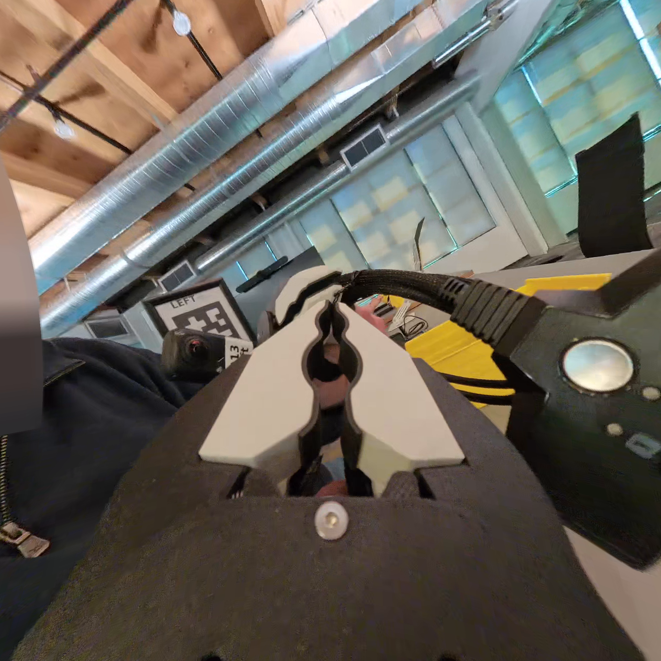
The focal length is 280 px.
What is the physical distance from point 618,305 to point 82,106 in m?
3.651

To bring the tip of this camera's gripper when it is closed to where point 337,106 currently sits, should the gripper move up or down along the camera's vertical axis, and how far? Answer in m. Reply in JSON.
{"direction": "up", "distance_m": 2.342}

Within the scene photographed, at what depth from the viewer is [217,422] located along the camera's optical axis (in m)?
0.072

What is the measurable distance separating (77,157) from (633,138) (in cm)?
398.3

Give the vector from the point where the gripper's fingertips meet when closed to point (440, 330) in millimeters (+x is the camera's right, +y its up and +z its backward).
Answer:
(209, -15, -374)

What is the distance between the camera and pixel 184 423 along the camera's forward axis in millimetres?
71

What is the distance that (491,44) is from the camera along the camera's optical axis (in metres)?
3.449

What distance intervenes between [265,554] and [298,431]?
0.027 meters

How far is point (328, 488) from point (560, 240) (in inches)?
221.77

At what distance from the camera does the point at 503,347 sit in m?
0.100

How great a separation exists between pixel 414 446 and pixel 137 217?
12.004ft

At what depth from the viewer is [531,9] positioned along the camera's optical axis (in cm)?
283.0

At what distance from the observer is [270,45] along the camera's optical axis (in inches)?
87.78

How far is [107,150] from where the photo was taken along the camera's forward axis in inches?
109.15

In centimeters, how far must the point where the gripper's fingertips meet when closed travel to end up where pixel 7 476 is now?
28.1

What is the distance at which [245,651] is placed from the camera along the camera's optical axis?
37 millimetres

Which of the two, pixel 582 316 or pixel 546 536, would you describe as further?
pixel 582 316

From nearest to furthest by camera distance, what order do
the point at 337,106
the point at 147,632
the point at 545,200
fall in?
the point at 147,632 < the point at 337,106 < the point at 545,200

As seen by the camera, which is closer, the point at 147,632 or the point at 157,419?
the point at 147,632

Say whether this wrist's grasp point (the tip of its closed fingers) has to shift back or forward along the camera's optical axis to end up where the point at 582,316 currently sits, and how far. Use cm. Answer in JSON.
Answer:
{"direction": "back", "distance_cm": 6.8}

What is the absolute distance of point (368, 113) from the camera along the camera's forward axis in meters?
3.909

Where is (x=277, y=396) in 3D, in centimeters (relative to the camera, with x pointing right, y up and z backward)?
(-1.5, -1.9, -7.9)

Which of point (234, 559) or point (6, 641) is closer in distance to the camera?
point (234, 559)

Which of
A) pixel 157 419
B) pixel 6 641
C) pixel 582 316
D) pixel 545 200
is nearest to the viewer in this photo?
pixel 582 316

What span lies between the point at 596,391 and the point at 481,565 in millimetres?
71

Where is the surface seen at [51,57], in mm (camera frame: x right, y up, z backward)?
(-1968, 1927, -1956)

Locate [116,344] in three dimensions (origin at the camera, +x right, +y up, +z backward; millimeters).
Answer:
(-279, -18, -361)
